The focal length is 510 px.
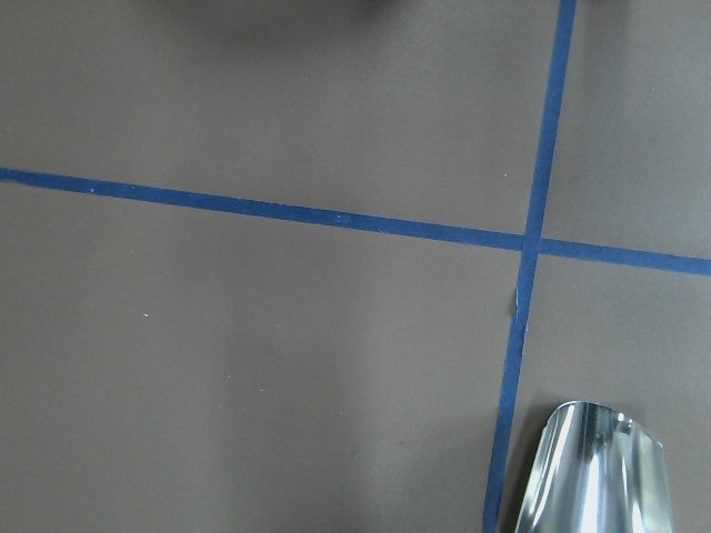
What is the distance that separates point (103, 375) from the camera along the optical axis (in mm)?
346

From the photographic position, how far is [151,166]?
0.34 meters

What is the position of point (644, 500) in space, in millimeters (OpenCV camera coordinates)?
(179, 146, 318)

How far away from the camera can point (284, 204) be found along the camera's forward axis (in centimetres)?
33.5

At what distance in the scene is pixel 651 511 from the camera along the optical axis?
31.8 cm

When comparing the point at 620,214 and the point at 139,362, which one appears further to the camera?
the point at 139,362

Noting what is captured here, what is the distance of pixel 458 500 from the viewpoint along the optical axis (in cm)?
33.5

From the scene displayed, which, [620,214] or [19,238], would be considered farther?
[19,238]

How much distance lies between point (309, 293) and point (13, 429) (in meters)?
0.23

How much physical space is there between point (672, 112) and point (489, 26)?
0.414 feet

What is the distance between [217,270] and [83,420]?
138 mm

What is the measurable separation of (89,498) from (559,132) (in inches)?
15.51

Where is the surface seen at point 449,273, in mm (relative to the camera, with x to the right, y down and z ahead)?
(59, 6, 330)

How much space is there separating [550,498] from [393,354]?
13.1cm

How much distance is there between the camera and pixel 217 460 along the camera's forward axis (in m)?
0.34

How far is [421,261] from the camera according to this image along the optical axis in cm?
33.1

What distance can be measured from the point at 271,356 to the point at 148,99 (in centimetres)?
18.8

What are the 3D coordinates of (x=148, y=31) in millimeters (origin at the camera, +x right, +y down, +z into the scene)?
(-136, -153, 335)

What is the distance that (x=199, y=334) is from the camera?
34.1 cm

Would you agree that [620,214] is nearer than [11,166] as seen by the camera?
Yes

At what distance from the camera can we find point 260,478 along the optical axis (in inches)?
13.48
